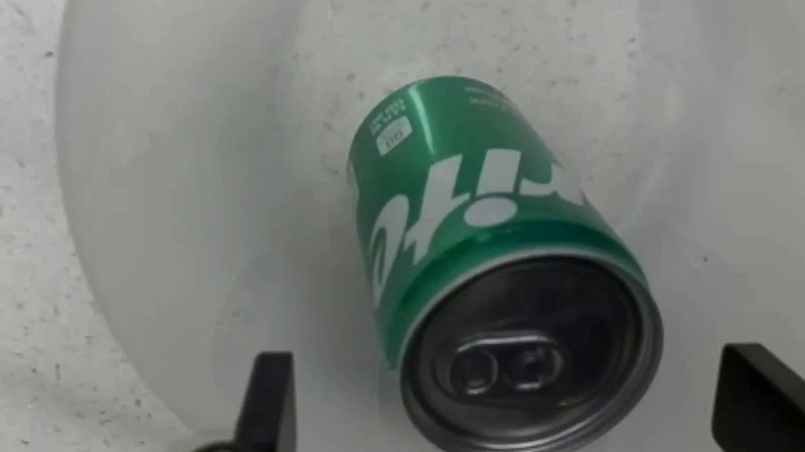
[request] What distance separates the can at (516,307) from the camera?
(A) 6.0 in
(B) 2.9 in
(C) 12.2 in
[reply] (A)
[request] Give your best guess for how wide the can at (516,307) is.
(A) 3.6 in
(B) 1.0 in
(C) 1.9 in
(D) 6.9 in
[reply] (C)
